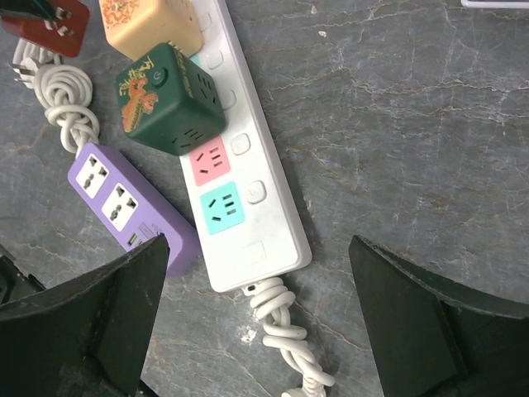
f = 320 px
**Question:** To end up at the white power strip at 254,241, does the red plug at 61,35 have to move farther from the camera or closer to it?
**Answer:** closer

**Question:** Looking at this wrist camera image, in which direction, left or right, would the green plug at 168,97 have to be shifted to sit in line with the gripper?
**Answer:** right

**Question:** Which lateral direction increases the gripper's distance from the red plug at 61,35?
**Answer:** right

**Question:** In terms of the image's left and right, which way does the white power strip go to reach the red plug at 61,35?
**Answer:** left

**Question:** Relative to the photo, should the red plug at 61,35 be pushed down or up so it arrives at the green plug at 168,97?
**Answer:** down

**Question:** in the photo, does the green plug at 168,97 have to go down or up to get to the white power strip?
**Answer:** down

